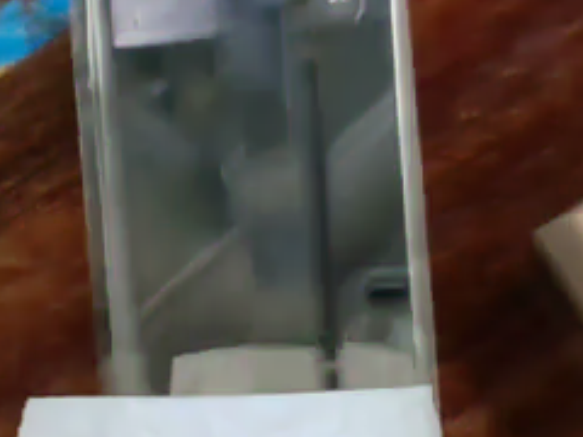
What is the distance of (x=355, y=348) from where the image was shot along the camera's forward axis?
13.47 inches

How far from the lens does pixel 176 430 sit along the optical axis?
20.9 cm

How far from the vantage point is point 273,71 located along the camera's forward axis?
34.8cm

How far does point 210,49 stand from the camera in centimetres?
34.9

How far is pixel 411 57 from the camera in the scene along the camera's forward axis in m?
0.35

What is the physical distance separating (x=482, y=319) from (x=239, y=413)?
0.16 metres

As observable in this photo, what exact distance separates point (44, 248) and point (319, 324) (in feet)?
0.30

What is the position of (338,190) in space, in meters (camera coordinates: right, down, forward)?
(0.015, -0.009, 0.346)

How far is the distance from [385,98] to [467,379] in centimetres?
9.3

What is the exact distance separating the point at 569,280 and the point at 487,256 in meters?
0.03

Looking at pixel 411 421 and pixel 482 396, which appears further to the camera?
pixel 482 396

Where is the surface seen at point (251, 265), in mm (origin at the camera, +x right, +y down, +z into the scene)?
(-13, 15, 343)

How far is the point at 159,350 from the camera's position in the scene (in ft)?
1.12

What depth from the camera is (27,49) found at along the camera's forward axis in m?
0.36

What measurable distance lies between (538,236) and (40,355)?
0.17 m

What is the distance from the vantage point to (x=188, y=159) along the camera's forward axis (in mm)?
346

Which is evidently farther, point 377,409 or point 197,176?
point 197,176

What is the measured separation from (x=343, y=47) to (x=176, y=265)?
8.6cm

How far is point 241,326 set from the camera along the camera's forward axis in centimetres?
34.2

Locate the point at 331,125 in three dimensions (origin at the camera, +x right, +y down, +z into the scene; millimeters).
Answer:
(12, -29, 349)
